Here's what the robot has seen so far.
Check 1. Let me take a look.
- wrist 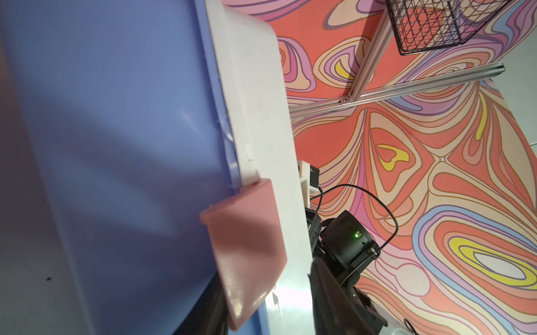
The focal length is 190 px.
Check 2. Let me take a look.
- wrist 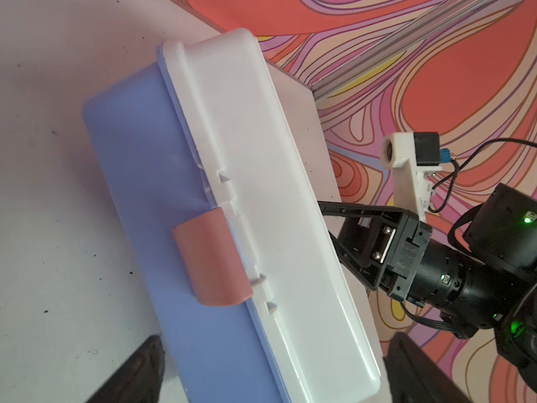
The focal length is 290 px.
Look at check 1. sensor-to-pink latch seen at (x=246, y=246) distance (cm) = 8.7
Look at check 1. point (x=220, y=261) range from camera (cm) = 7.9
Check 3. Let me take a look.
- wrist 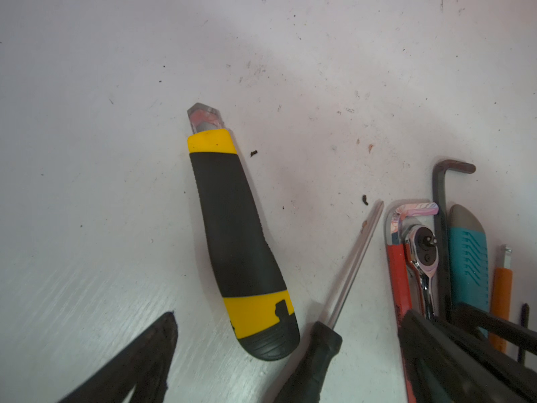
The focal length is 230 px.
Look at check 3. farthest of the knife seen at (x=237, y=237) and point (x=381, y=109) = point (x=381, y=109)
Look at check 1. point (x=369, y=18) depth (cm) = 43.3
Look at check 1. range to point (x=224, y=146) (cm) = 10.0
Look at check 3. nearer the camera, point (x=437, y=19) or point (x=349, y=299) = point (x=349, y=299)
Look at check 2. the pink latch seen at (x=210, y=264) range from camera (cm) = 16.1
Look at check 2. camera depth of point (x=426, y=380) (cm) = 7.2
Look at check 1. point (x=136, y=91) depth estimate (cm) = 7.7
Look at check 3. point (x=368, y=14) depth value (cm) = 21.0
